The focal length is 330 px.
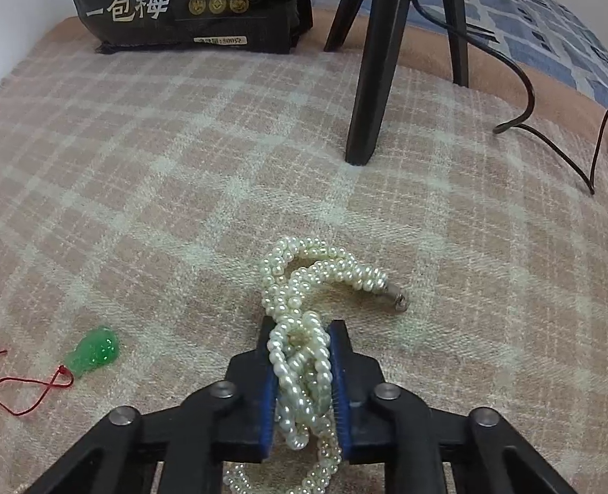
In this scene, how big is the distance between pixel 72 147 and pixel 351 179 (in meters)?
0.185

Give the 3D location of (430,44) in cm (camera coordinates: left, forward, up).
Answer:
(-11.6, 24.3, 18.3)

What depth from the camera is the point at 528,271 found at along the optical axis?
0.132 meters

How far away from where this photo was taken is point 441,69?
0.722ft

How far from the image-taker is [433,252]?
0.138m

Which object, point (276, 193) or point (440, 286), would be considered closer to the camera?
point (440, 286)

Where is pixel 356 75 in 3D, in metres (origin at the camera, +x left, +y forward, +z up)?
(-0.038, 0.210, 0.121)

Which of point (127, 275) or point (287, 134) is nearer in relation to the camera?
point (127, 275)

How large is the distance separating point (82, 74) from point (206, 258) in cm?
26.4

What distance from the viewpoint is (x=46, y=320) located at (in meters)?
0.119

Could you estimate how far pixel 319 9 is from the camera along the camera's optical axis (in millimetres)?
281

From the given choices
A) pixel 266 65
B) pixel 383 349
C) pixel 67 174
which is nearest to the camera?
pixel 383 349

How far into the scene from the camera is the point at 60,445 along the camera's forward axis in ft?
0.297

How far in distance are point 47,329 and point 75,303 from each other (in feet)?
0.069

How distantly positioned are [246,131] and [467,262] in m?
0.136

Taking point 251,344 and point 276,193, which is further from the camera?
point 276,193

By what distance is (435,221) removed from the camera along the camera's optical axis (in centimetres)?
14.6

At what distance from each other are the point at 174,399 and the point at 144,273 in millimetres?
56

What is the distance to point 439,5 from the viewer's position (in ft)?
1.226

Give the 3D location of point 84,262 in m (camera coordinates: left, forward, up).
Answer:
(0.106, 0.134, -0.008)

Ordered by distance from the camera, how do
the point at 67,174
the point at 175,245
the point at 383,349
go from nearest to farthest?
the point at 383,349
the point at 175,245
the point at 67,174

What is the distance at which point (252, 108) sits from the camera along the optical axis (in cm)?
18.9

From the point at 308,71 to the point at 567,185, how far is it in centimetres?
19.5
